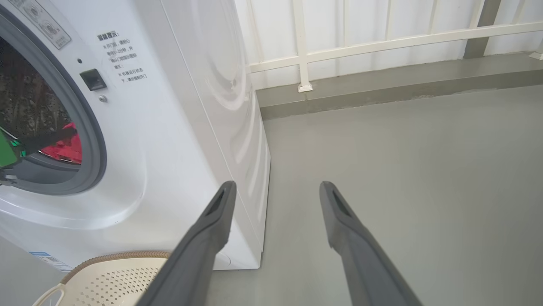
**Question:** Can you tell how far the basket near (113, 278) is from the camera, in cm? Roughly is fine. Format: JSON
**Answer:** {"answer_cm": 46}

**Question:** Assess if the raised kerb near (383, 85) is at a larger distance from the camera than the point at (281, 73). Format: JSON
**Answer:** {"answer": false}

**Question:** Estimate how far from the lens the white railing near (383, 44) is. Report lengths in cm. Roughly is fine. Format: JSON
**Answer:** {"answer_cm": 104}

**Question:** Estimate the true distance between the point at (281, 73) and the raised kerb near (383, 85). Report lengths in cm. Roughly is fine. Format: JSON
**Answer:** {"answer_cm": 53}

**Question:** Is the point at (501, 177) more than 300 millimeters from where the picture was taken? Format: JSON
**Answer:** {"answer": true}

